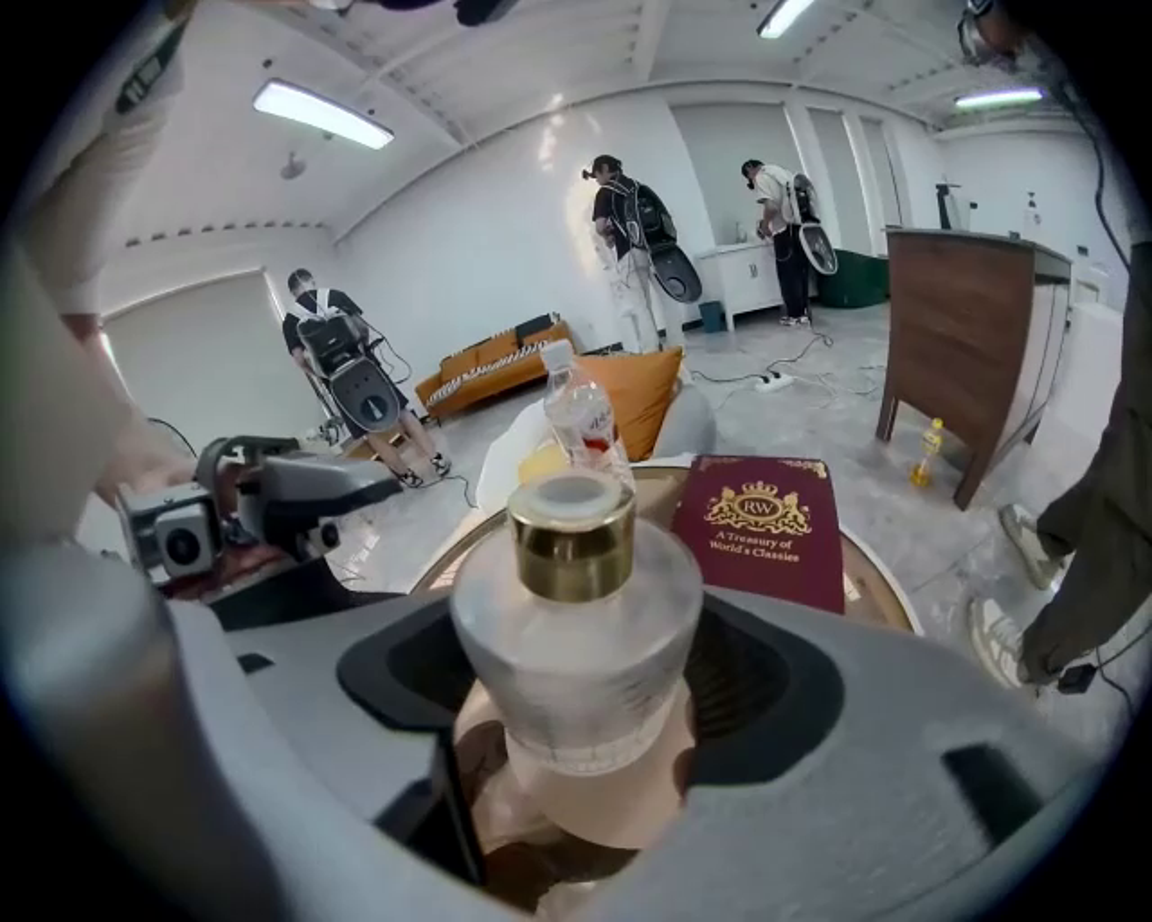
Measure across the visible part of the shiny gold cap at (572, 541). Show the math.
Real size ≈ 3.3 cm
Edge pixels: (572, 470), (572, 602)
Size in pixels = 602 - 470 = 132 px
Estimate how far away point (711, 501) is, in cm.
26.7
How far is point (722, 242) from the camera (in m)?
2.331
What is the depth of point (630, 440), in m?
0.826
